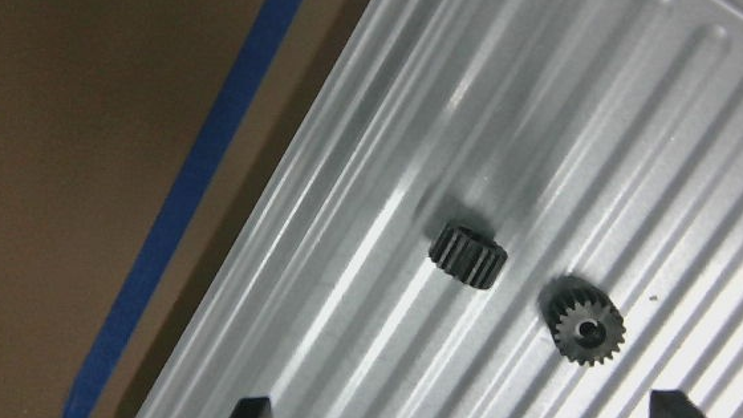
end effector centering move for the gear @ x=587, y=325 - right: 4.2 cm, then up: 1.2 cm
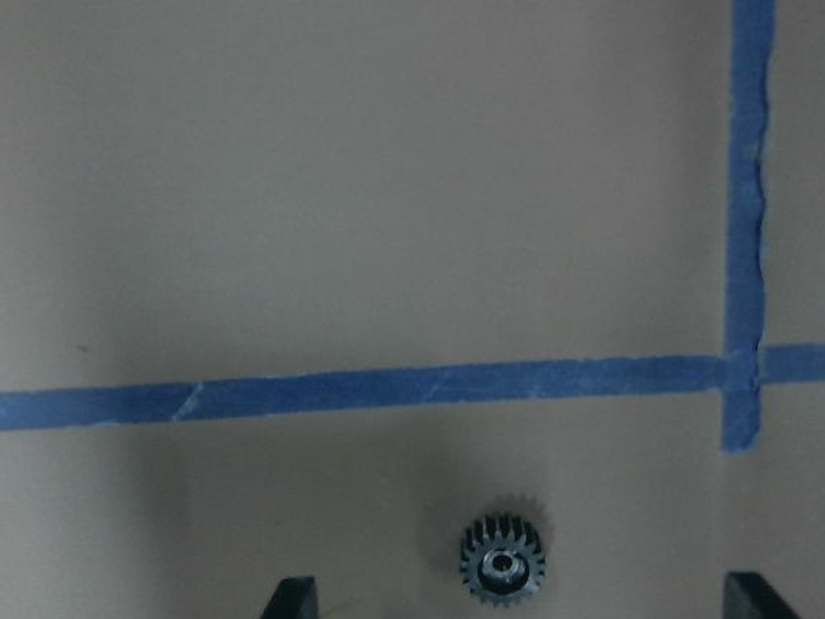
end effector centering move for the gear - left: 0.2 cm, then up: 0.1 cm
